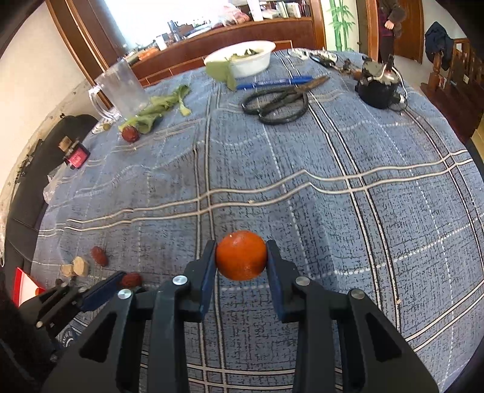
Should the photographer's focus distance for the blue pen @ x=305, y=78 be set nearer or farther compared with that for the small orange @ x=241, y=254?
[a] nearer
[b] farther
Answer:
[b]
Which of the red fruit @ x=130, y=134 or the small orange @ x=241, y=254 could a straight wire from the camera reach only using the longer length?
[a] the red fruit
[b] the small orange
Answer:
[a]
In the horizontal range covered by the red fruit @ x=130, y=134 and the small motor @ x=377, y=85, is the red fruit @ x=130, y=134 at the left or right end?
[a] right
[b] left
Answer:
[b]
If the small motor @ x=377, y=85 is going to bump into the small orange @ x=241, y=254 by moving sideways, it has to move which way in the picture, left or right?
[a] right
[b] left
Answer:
[b]
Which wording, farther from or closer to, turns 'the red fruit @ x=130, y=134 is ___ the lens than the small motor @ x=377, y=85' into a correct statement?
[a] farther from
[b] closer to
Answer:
[a]
